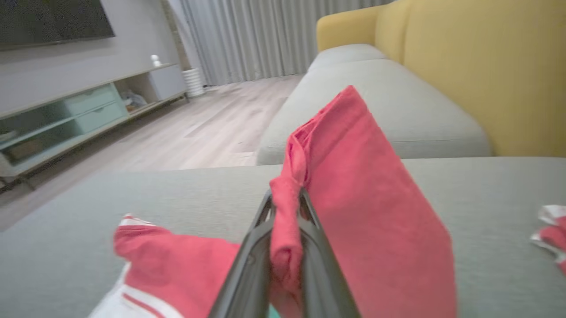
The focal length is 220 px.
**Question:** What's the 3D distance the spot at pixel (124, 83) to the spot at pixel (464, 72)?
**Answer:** About 2.931 m

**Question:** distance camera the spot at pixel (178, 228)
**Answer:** About 0.281 m

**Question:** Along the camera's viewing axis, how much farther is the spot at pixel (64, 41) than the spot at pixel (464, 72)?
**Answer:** About 1.108 m

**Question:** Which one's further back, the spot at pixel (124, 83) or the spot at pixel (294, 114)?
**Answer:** The spot at pixel (124, 83)

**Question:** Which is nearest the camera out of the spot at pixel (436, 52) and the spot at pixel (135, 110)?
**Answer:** The spot at pixel (436, 52)

